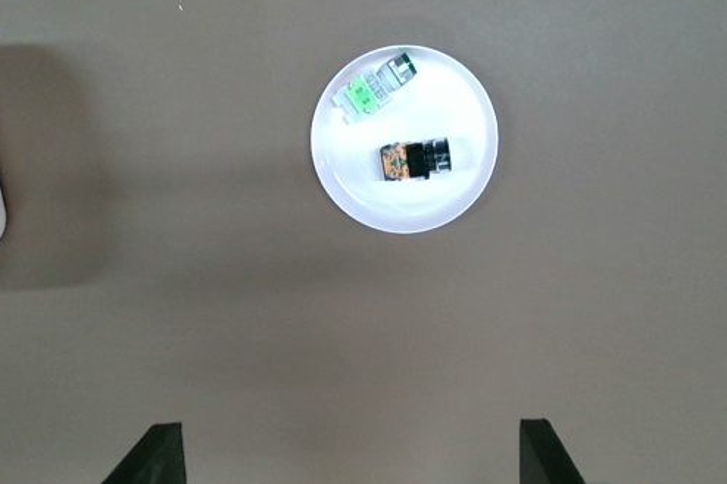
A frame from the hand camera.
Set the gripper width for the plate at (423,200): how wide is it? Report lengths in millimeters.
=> 186 mm.
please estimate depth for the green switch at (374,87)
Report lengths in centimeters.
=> 54.0 cm.
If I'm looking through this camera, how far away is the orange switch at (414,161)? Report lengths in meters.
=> 0.556 m.
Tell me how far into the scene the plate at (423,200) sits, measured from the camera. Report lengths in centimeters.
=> 58.9 cm.
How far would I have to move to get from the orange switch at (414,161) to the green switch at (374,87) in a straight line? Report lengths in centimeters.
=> 8.0 cm.
